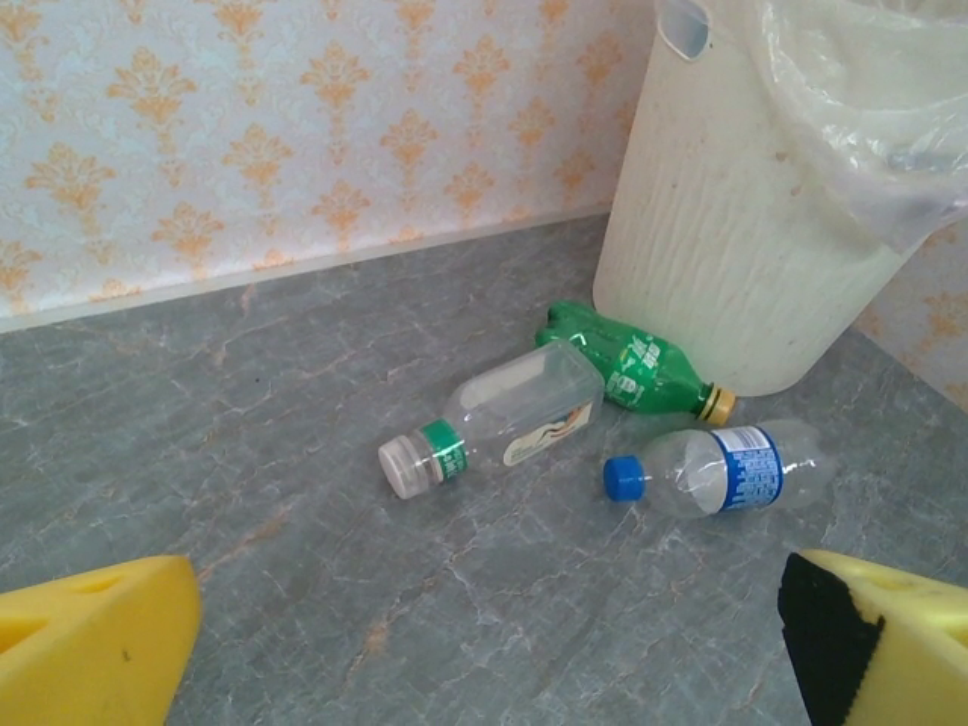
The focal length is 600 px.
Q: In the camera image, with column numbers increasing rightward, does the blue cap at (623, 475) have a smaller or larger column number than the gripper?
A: larger
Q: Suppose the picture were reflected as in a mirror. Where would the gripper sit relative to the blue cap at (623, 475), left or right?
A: right
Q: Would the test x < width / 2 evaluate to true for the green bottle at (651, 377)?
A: no
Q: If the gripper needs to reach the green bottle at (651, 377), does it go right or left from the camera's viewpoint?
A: right
